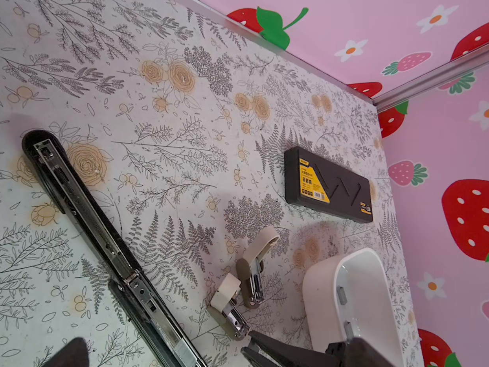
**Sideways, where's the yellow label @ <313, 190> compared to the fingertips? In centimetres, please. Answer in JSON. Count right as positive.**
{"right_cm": 16}

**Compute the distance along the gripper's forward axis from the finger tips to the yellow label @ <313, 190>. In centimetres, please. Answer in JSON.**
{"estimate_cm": 34}

